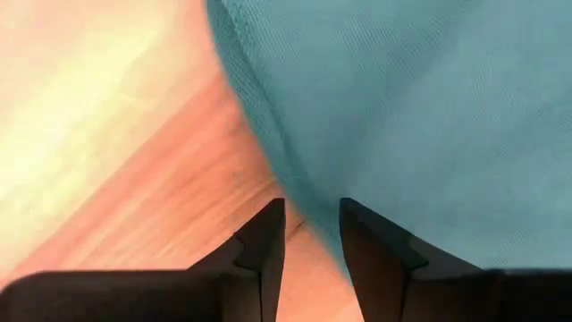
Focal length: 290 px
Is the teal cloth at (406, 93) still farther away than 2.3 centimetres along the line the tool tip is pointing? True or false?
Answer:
false
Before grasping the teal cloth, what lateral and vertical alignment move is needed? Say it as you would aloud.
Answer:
three centimetres to the right, then four centimetres up
